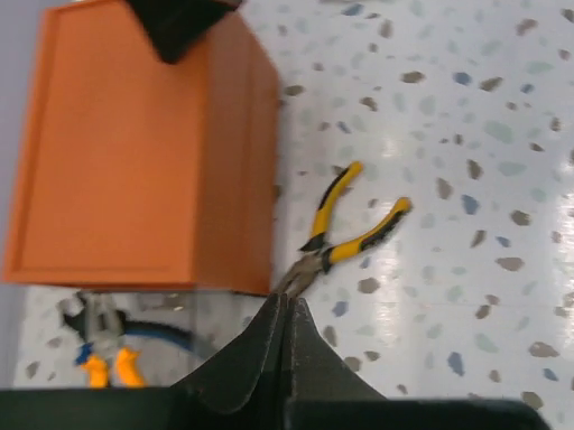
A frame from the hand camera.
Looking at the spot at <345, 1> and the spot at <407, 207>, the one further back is the spot at <345, 1>.
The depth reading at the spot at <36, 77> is 367 mm.
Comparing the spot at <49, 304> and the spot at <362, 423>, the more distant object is the spot at <49, 304>.
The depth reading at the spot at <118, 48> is 350 mm.
